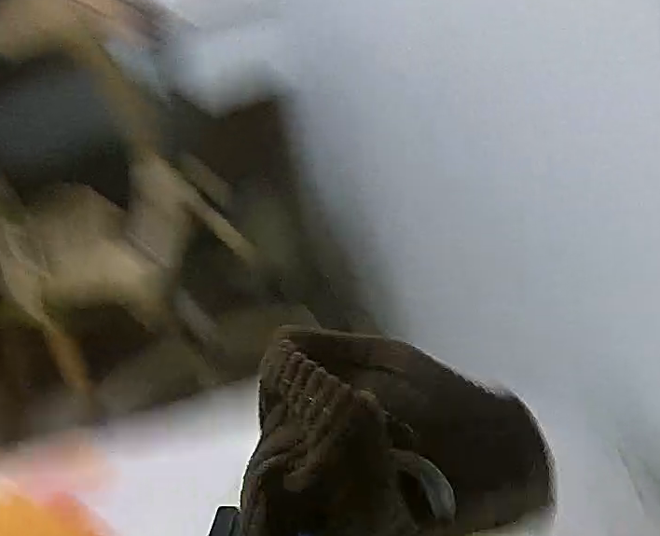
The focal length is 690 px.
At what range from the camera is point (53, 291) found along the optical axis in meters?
1.22

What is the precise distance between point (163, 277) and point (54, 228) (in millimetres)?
264

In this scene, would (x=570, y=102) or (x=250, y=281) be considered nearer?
(x=570, y=102)

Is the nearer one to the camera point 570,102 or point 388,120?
point 570,102

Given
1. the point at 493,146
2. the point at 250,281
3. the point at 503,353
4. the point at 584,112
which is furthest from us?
the point at 250,281

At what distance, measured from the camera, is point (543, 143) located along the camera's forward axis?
672 millimetres

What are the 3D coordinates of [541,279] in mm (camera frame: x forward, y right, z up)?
(788, 244, -8)

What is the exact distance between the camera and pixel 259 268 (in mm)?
1273

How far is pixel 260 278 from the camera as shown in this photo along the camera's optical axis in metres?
1.30

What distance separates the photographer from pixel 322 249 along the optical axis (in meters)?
1.84

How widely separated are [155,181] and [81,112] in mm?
362

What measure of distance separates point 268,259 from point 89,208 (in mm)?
336

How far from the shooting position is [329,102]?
1.29 metres

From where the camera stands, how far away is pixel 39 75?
3.854ft

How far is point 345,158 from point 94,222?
0.48 metres

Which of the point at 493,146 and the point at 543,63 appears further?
the point at 493,146

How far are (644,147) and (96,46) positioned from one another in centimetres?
78.3

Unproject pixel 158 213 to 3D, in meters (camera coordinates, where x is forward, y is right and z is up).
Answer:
(1.104, -0.272, 0.090)

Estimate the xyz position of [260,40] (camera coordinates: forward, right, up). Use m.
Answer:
(1.438, -0.139, 0.488)

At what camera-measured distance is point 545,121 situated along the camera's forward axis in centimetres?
65.1

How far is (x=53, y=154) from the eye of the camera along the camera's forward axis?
1.32 metres

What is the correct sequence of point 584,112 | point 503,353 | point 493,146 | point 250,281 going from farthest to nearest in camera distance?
point 250,281, point 503,353, point 493,146, point 584,112

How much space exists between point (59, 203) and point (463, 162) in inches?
29.54
